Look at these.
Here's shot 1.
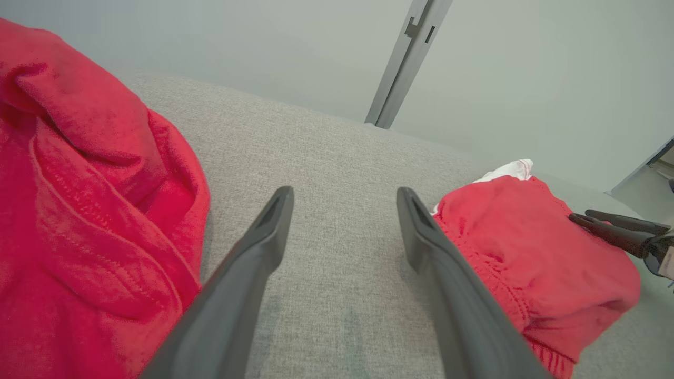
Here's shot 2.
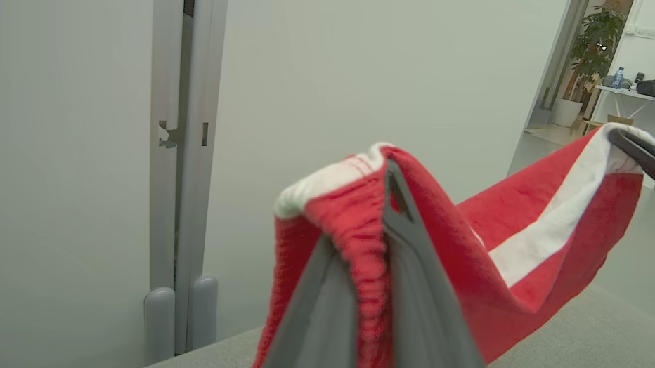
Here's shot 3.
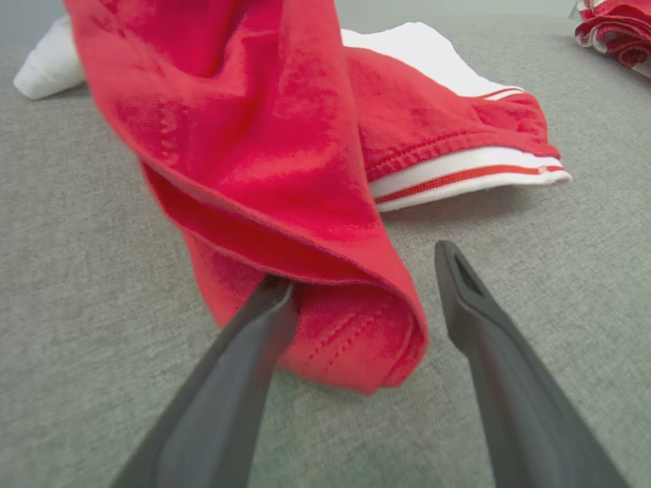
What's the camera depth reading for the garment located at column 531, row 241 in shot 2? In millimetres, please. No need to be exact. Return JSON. {"value_mm": 174}
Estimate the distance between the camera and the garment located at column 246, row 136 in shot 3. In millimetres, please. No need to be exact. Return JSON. {"value_mm": 94}
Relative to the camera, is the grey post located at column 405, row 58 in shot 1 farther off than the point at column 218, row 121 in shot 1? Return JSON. {"value": true}
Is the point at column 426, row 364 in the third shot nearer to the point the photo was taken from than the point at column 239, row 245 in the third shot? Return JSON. {"value": false}
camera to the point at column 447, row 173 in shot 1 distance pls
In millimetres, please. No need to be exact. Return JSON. {"value_mm": 320}
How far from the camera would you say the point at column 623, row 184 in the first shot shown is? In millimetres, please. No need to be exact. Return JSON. {"value_mm": 898}
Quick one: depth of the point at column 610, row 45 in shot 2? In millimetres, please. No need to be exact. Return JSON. {"value_mm": 3298}
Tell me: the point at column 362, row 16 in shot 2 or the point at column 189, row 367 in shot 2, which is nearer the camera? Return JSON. {"value": "point at column 189, row 367 in shot 2"}
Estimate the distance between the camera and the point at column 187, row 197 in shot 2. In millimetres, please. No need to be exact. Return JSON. {"value_mm": 525}
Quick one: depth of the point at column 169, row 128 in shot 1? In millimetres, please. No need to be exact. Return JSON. {"value_mm": 182}
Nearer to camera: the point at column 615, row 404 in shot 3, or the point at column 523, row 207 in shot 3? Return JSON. {"value": "point at column 615, row 404 in shot 3"}
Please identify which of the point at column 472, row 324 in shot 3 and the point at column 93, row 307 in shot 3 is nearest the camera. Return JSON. {"value": "point at column 472, row 324 in shot 3"}
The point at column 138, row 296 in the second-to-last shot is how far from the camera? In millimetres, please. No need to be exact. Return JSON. {"value_mm": 546}
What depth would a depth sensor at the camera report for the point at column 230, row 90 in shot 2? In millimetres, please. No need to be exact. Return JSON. {"value_mm": 490}
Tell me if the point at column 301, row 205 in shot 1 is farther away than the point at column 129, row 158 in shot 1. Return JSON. {"value": true}
